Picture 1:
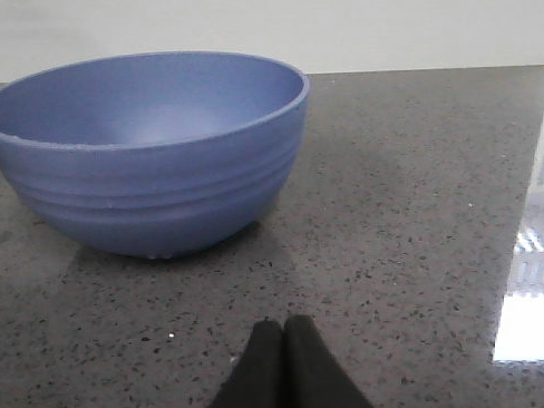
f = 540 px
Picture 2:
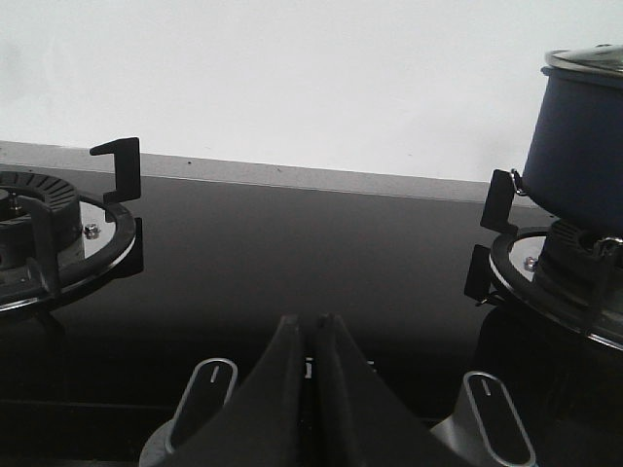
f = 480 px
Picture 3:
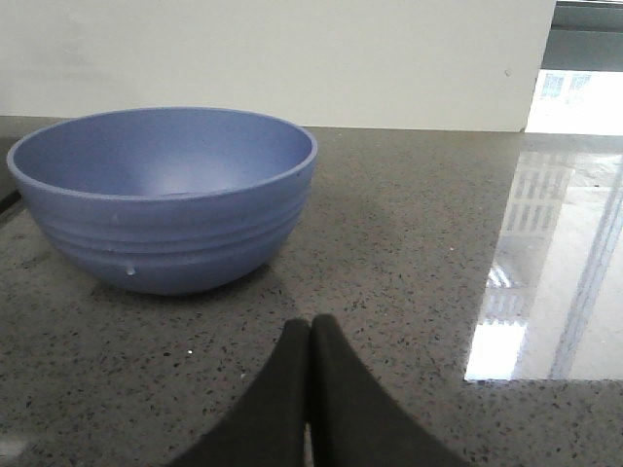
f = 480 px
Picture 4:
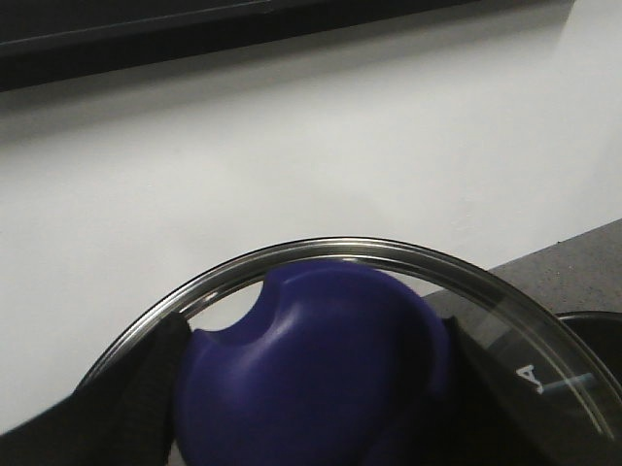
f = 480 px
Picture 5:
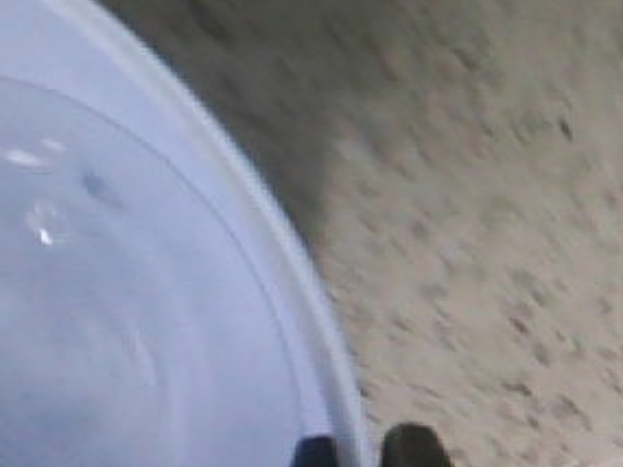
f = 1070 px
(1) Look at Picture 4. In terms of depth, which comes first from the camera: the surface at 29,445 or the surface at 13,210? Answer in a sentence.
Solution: The closer one is the surface at 29,445.
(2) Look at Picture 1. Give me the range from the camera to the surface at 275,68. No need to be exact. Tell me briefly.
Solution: 0.28 m from the camera.
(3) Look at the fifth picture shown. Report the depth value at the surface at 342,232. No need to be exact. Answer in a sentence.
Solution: The depth is 0.19 m.
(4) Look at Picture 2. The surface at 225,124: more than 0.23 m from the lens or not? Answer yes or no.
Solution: Yes
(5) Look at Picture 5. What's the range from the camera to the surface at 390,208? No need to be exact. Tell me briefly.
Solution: Close to 0.19 m.
